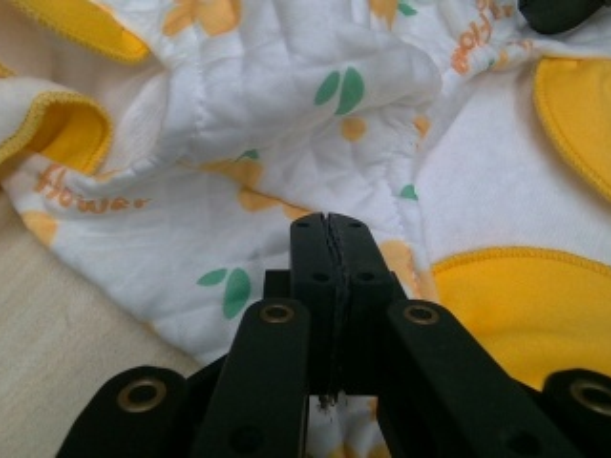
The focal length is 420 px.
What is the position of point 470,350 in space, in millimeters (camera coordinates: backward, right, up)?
(-63, 25, -18)

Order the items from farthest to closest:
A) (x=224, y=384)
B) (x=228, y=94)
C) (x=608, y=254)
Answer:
(x=608, y=254)
(x=228, y=94)
(x=224, y=384)

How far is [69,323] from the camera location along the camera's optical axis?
0.346 ft

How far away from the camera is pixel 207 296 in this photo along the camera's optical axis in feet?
0.30

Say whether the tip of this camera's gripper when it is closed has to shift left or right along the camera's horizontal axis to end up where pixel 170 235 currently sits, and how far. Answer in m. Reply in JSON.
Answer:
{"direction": "left", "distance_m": 0.037}

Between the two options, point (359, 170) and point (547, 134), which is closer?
point (359, 170)

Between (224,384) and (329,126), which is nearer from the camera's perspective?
(224,384)

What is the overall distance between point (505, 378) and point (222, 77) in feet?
0.27

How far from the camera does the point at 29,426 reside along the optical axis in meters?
0.10

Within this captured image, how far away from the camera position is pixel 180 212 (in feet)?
0.32

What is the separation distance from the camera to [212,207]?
100mm

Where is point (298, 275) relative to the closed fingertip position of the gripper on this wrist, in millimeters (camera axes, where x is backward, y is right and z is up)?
(35, -7, -1)

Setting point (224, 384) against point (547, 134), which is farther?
point (547, 134)

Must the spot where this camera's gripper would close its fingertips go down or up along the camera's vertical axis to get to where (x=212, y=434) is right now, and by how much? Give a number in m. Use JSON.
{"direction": "down", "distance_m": 0.017}

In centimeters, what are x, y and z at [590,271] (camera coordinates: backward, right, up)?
(-10.9, 7.4, -1.1)

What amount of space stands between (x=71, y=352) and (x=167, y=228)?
1.65 inches

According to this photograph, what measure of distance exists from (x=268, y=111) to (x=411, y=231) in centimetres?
4.5

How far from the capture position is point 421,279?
0.10m

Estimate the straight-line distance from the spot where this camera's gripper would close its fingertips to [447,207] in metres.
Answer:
0.04

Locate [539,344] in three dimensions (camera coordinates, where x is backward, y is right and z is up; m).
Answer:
(-0.098, 0.054, -0.027)

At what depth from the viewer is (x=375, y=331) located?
0.253 feet

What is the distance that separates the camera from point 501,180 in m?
0.12

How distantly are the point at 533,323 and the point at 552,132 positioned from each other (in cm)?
6.2

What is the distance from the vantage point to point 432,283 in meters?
0.10

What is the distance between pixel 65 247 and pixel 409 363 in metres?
0.09

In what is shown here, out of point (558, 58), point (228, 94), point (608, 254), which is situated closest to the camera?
point (228, 94)

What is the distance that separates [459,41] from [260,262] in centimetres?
10.2
